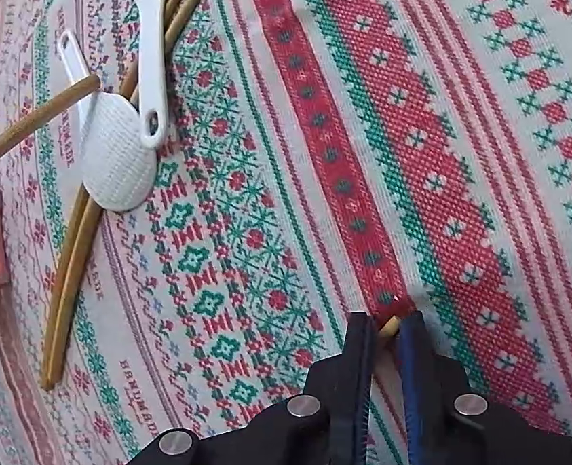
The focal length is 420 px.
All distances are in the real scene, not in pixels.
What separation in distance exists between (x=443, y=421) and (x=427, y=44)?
107 mm

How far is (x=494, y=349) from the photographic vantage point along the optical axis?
0.362ft

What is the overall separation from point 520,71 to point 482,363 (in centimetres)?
9.0

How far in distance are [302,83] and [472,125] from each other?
0.06 metres

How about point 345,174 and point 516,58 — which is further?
point 345,174

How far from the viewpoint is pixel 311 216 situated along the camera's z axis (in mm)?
136

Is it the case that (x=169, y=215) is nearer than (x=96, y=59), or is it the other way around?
(x=169, y=215)

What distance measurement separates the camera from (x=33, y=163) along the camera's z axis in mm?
226

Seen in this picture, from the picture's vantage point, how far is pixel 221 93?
0.15 metres

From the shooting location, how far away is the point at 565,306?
0.327 feet

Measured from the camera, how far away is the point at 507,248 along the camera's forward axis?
0.353ft

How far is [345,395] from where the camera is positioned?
8.9cm

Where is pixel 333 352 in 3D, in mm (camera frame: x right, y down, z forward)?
(15, 40, 136)

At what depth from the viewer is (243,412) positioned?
15.5 centimetres

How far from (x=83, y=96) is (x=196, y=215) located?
8.5 cm

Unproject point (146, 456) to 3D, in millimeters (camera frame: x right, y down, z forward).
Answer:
(-30, 43, 71)

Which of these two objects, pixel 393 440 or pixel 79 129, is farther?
pixel 79 129
